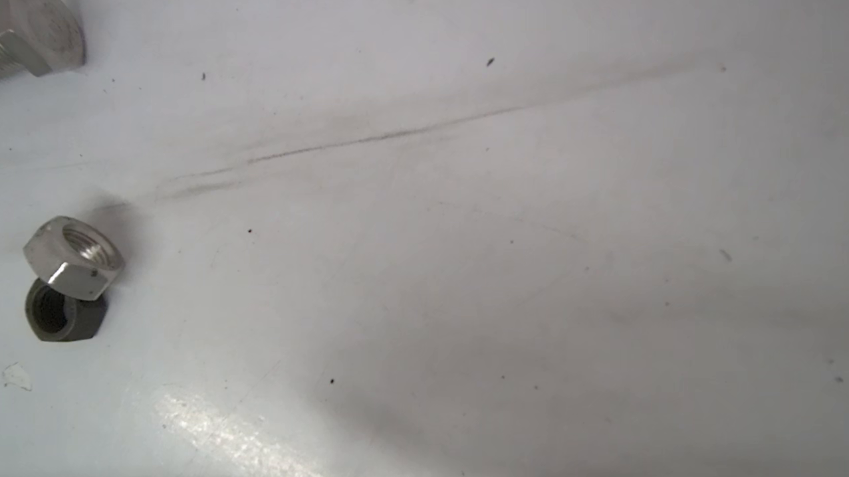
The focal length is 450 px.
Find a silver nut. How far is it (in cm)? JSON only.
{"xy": [71, 254], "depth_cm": 13.4}
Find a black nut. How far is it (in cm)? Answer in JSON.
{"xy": [62, 318], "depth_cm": 15.2}
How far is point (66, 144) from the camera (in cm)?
15.6
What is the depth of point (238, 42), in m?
0.143
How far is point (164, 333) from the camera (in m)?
0.152
